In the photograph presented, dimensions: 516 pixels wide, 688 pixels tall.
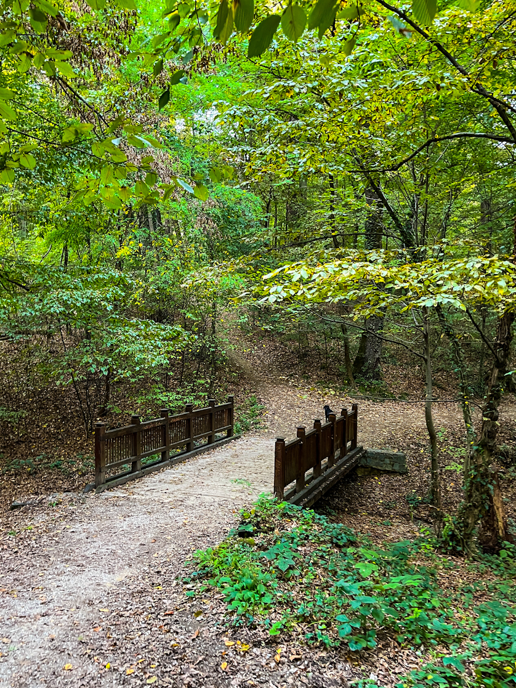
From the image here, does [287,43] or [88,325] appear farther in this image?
[88,325]

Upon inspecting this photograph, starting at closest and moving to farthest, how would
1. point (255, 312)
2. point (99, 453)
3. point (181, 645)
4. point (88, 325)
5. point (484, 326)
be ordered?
point (181, 645) → point (99, 453) → point (88, 325) → point (484, 326) → point (255, 312)

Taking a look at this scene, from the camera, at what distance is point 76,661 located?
2.88 meters

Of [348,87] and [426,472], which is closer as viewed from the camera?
[348,87]

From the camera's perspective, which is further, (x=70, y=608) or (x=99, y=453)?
(x=99, y=453)

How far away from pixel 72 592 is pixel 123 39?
664 cm

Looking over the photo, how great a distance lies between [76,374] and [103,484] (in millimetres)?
2839

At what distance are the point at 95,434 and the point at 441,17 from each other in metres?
7.17

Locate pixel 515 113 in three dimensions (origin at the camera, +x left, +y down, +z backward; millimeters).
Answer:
(-3250, -2909, -5292)

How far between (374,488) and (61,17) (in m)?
9.03

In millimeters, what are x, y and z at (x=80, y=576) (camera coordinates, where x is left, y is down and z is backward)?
(1747, 2295, -4120)

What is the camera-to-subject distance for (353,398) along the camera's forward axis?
48.2ft

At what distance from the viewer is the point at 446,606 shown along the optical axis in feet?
12.7

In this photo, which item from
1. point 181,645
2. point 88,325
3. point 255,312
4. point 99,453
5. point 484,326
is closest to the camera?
point 181,645

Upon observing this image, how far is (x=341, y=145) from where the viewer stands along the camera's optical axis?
18.5ft

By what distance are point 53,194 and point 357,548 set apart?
7701mm

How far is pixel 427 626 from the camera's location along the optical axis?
324 cm

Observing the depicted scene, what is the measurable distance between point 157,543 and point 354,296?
391 cm

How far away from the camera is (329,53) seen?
511 cm

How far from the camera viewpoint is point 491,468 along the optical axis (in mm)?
5842

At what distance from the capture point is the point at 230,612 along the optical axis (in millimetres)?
3368

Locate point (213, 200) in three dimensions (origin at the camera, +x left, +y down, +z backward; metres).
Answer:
(1.13, -3.65, -10.71)

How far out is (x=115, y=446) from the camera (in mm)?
7026
